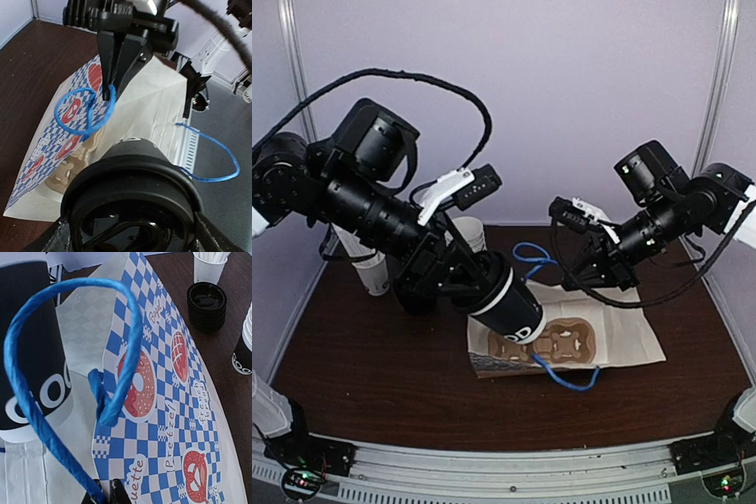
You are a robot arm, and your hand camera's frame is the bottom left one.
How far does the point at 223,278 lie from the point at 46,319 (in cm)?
62.2

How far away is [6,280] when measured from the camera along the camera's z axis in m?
0.068

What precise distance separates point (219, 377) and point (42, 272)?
1.325ft

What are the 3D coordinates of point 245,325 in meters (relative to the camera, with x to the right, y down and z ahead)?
(0.218, -0.094, 0.323)

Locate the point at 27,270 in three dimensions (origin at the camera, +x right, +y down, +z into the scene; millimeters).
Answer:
(-42, -48, 74)

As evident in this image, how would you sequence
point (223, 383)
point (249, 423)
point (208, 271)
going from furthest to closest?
point (208, 271) > point (223, 383) > point (249, 423)

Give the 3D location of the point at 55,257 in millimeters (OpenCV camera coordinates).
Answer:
(-240, -434, 617)

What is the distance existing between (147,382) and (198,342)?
1.164ft

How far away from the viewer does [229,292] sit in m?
0.505

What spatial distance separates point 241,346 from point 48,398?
366 mm

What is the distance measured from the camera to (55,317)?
0.106 m

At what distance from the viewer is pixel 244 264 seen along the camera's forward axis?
1.827 feet

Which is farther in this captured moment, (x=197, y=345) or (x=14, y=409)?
(x=197, y=345)

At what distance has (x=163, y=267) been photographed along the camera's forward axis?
1.883 ft

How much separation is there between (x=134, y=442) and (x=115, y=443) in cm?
1.7

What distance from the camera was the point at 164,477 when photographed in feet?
0.434

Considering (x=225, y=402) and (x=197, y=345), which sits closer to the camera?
(x=225, y=402)

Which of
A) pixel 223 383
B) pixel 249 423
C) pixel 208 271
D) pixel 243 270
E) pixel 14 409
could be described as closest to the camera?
pixel 14 409

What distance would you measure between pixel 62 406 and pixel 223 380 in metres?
0.376

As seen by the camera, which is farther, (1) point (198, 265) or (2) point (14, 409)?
(1) point (198, 265)

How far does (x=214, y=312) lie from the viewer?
1.269 feet

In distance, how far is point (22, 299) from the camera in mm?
77

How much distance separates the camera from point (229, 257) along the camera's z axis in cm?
57.9
